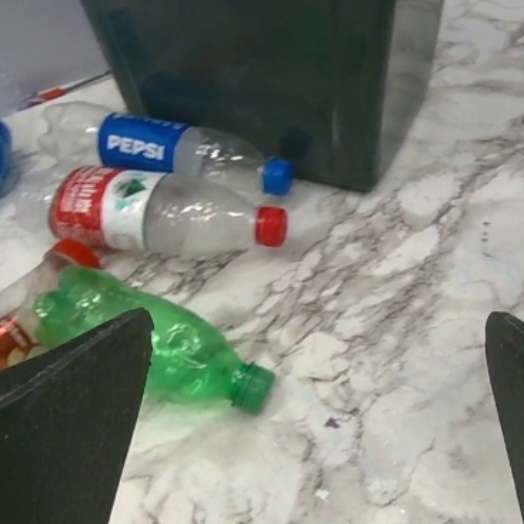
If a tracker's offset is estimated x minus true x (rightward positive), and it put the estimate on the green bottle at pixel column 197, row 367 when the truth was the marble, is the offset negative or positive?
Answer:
negative
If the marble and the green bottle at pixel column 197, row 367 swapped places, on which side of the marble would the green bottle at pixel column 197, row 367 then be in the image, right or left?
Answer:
right
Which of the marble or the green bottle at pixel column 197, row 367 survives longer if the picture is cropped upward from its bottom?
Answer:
the green bottle
